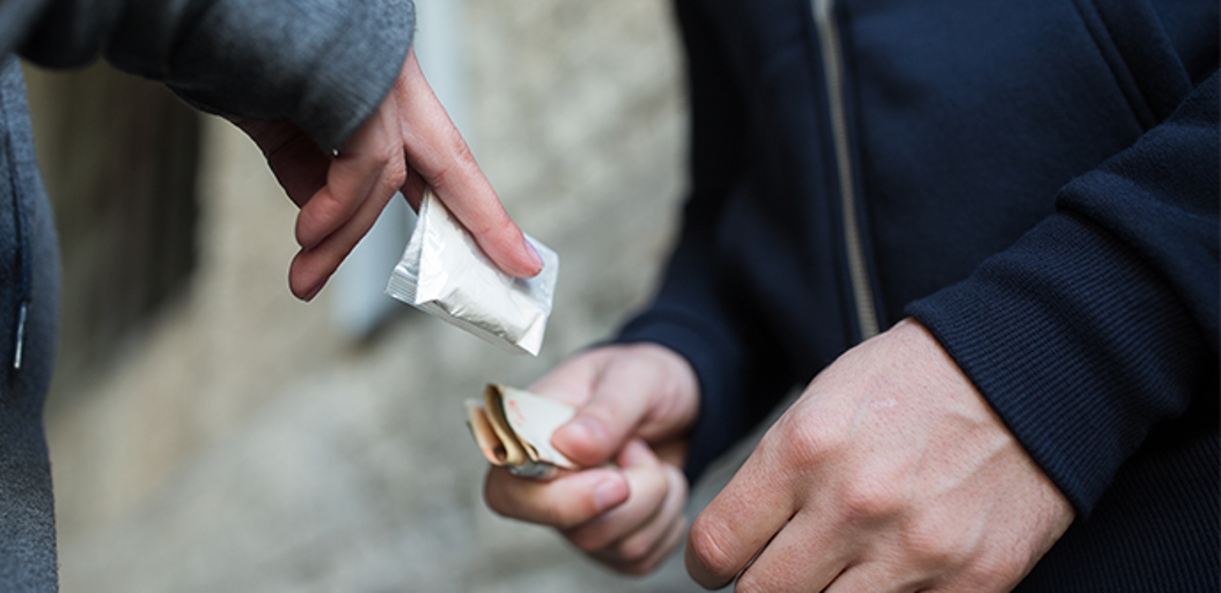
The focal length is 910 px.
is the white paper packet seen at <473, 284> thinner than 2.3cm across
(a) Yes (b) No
(b) No
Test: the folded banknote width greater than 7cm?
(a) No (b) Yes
(a) No
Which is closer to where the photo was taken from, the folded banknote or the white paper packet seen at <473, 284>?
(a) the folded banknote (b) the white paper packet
(b) the white paper packet
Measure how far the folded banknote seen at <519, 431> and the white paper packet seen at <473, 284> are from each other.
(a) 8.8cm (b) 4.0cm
(a) 8.8cm
